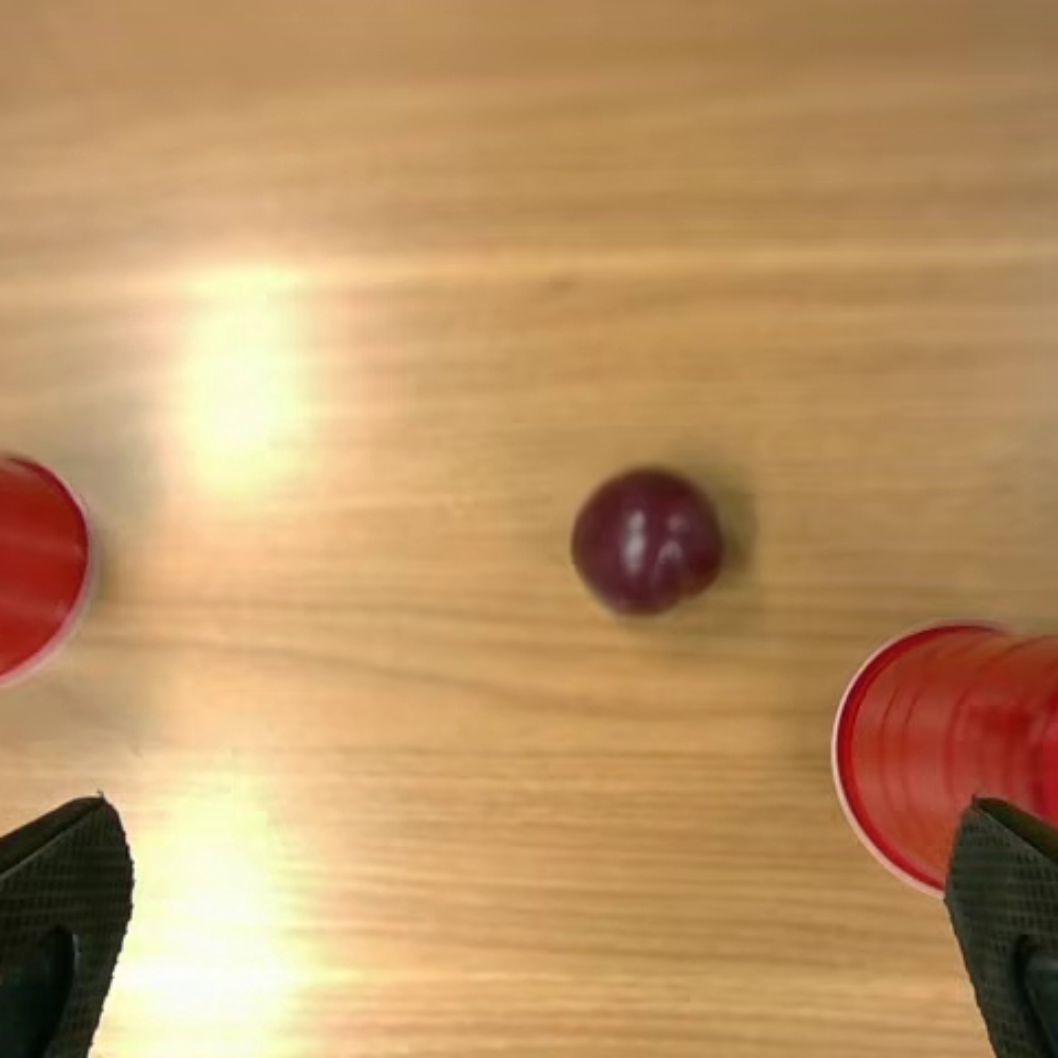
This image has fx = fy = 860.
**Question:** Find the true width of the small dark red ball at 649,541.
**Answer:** To fit around the small dark red ball at 649,541, the fingers should spread 5.0 centimeters.

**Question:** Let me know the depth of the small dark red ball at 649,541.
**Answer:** From where the picture was taken, the small dark red ball at 649,541 is about 27.8 centimeters away.

